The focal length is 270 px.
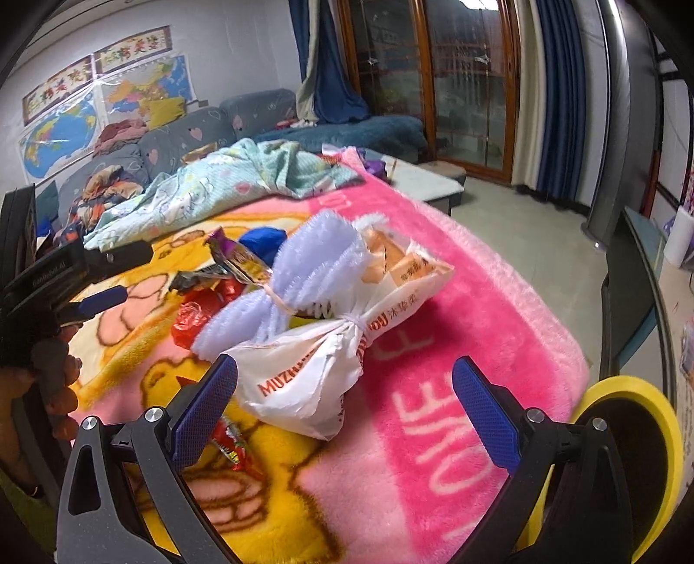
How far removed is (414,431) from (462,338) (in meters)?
0.089

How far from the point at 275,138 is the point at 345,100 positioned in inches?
30.88

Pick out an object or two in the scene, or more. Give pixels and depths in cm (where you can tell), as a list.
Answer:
- yellow-rimmed bin (628, 460)
- knotted white bag (312, 372): 14.2 cm
- sofa (182, 143): 185.6 cm

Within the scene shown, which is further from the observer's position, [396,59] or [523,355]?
[396,59]

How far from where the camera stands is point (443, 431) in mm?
147

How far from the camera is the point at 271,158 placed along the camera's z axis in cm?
46.3

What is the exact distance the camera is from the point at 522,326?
0.645ft

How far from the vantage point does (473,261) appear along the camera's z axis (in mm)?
274

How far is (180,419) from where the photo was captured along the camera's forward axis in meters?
0.065

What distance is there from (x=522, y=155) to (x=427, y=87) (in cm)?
103.8

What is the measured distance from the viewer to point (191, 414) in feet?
0.226

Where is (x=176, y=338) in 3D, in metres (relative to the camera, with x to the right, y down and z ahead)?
(-0.147, 0.046, 0.195)

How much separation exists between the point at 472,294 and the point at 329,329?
0.503 feet

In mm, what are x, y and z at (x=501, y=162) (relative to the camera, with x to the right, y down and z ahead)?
(1344, -1058, 1827)

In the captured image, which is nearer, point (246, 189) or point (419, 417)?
point (419, 417)

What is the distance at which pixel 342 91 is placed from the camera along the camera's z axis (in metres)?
2.056

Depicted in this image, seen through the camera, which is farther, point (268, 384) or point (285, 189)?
point (285, 189)

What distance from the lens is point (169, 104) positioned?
5.766 ft
